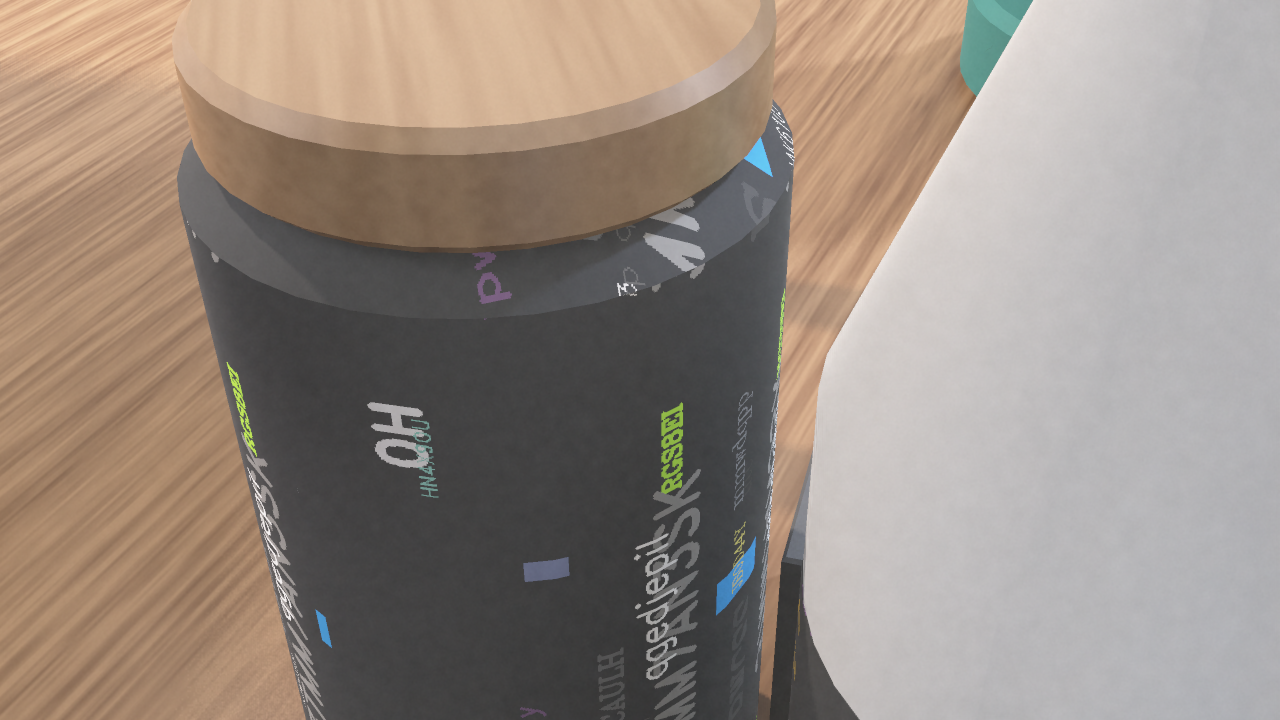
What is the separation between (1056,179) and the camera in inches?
3.81

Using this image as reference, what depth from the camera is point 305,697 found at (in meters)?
0.213

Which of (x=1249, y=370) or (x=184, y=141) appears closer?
(x=1249, y=370)

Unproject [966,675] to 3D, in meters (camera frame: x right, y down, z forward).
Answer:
(0.026, 0.025, 0.110)

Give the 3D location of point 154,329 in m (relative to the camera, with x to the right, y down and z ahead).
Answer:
(-0.129, -0.008, 0.370)

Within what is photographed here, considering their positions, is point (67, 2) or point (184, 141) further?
point (67, 2)

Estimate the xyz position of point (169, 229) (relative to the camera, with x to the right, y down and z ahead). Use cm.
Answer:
(-13.9, -3.9, 41.0)

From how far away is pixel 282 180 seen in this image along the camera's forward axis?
5.77 inches

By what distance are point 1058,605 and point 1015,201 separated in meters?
0.030

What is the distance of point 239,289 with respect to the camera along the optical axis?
15.7cm

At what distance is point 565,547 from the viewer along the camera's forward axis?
17.0 cm

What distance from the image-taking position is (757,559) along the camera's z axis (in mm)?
204

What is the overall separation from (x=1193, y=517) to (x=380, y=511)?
10.0 centimetres

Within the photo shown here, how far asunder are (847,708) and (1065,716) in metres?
0.026

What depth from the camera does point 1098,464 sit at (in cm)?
9.8

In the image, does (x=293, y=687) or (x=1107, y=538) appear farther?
(x=293, y=687)

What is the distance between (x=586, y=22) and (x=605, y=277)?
3.1 cm

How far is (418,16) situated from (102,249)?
0.897 ft

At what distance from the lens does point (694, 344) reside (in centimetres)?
16.1

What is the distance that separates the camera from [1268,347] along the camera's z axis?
92mm

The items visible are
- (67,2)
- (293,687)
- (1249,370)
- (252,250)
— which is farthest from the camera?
(67,2)

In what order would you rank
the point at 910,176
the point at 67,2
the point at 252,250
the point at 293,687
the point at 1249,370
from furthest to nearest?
the point at 67,2
the point at 910,176
the point at 293,687
the point at 252,250
the point at 1249,370
